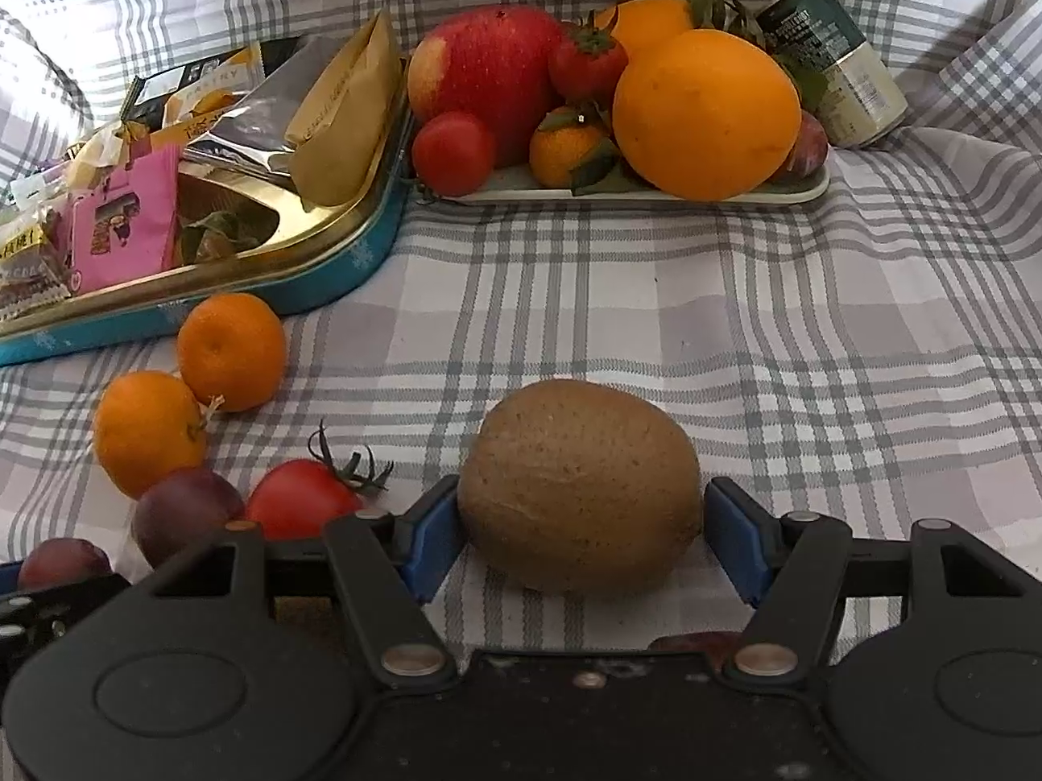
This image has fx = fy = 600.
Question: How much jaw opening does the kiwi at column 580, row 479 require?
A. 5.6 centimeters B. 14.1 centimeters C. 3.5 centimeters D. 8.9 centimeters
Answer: A.

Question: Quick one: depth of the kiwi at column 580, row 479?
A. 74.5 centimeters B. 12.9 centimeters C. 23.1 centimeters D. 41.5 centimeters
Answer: B.

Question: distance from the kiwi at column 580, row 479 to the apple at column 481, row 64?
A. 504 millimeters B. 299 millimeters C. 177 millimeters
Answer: C.

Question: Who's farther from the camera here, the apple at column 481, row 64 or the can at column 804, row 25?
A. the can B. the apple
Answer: A.

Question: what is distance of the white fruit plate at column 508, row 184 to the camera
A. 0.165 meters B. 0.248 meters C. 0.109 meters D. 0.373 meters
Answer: B.

